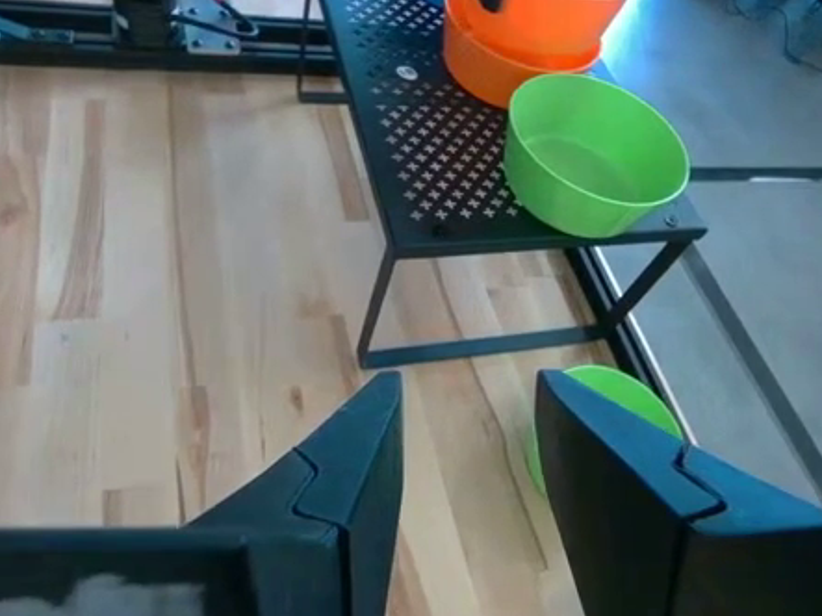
### After a 500 mm push forward along its pointing axis, is the end effector still shy of the green bowl at x=596, y=154?
Nope.

### Find the left/right offset of the green bowl at x=596, y=154 relative to the tips of the gripper. Reply in plain English.
Estimate: 109 mm right.

### gripper to the orange bowl at x=563, y=4: go left or go right? Reply in plain English.
The answer is right.

### Along the direction of approach, how far does the orange bowl at x=563, y=4 lie ahead of the tips? Reply in plain English.
About 309 mm, forward only.

